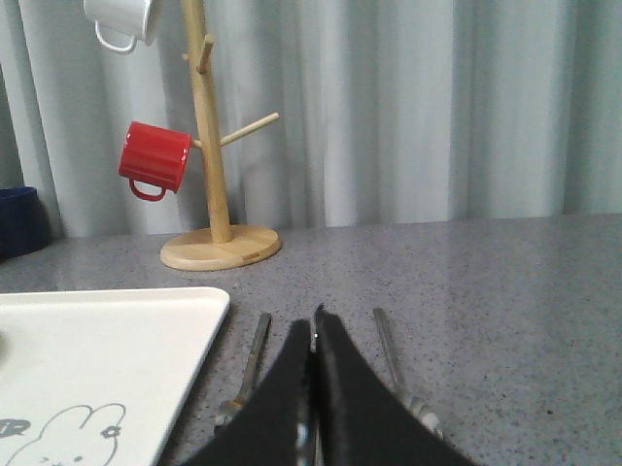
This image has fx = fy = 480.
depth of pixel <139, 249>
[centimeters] About 62.9 centimeters.
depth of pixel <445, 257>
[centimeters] About 54.4 centimeters.
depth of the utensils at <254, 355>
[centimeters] About 35.7 centimeters.
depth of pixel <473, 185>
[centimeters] About 68.7 centimeters.
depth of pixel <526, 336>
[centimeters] About 37.3 centimeters.
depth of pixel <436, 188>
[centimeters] About 67.5 centimeters.
